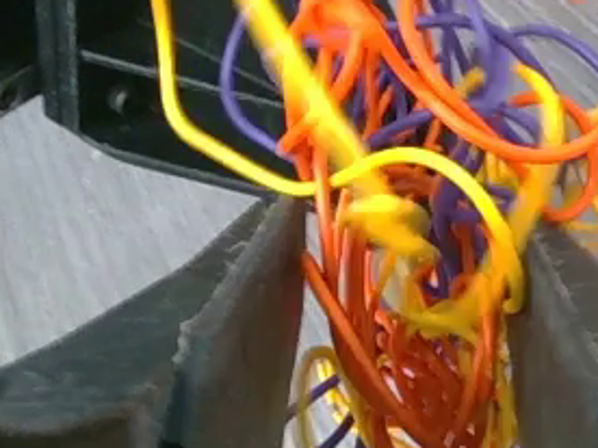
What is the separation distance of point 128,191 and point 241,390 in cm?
30.9

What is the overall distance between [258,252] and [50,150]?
0.341 m

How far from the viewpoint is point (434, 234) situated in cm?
13.1

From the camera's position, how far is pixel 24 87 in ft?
0.653

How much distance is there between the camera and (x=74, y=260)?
0.398 m

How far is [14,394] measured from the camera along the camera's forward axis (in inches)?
2.93

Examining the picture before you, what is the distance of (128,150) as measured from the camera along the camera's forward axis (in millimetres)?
201

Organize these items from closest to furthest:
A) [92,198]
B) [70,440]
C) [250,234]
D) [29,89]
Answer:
[70,440] → [250,234] → [29,89] → [92,198]

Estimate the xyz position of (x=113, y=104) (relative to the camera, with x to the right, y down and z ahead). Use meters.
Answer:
(-0.038, -0.025, 0.198)

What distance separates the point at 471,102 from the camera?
13.4 cm

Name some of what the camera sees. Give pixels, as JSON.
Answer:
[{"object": "cables", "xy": [427, 130]}]

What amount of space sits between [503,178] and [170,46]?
0.265 ft

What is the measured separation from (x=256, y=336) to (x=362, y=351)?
31 millimetres

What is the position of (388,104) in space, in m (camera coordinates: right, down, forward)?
(0.014, -0.018, 0.138)

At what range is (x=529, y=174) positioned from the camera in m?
0.129

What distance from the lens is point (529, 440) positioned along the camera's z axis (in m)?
0.110

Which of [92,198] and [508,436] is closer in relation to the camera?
[508,436]

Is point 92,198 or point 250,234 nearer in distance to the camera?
point 250,234
